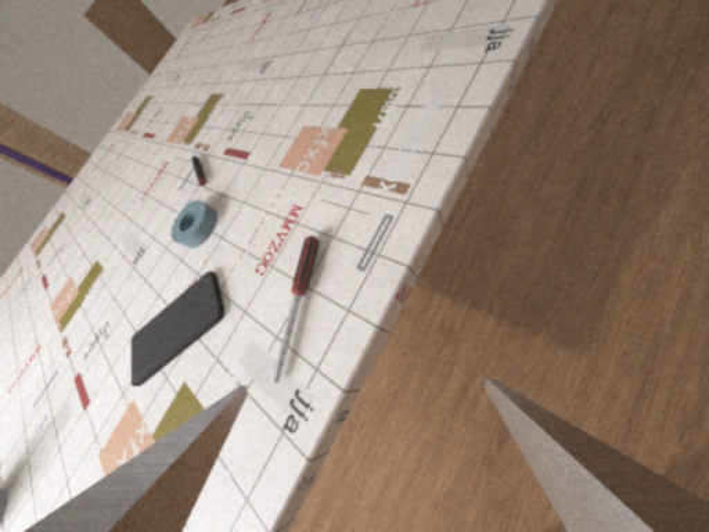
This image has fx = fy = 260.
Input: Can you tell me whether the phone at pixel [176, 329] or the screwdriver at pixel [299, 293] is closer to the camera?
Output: the screwdriver
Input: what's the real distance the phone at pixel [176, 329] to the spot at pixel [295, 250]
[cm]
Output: 16.5 cm
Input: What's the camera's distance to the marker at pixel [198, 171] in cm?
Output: 40.0 cm
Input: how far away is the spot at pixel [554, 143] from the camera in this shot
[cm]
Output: 99.5 cm
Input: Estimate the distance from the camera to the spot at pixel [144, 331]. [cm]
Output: 31.5 cm
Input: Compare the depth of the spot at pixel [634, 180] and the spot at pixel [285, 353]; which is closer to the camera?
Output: the spot at pixel [285, 353]
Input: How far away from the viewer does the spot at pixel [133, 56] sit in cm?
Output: 174.4 cm
